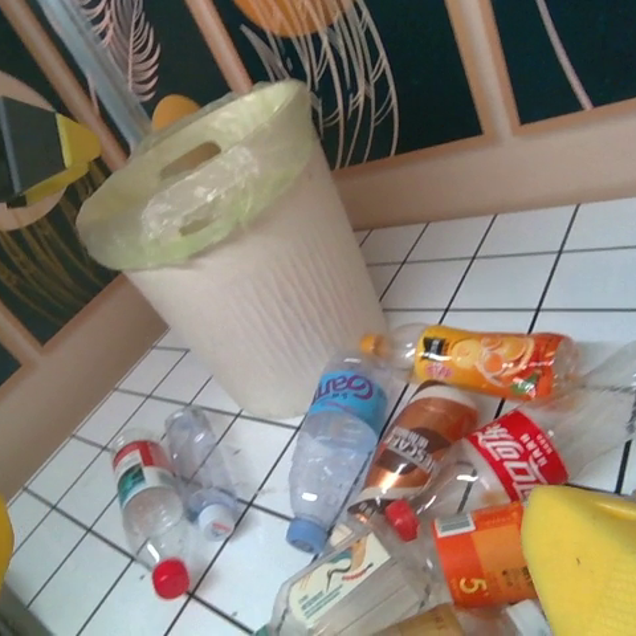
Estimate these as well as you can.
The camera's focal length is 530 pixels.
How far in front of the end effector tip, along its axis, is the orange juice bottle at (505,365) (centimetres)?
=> 30.9
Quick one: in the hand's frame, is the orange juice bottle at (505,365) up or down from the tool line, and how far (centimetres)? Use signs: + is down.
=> +15.4
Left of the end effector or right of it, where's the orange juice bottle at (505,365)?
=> right
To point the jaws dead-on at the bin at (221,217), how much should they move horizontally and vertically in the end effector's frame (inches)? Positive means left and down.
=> [+1.1, +1.7]
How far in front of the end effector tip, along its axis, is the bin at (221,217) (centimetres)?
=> 36.2
